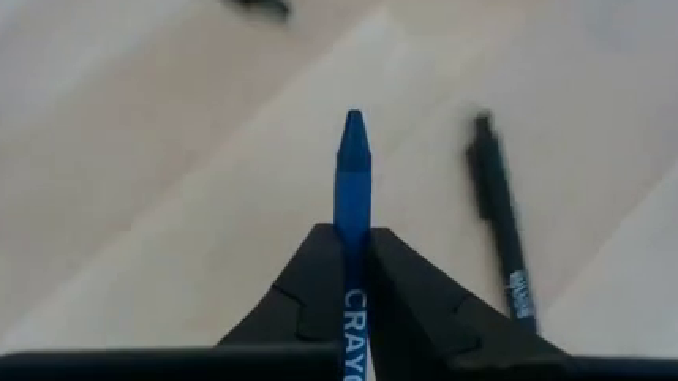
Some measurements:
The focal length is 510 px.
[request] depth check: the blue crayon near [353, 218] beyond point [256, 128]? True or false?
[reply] false
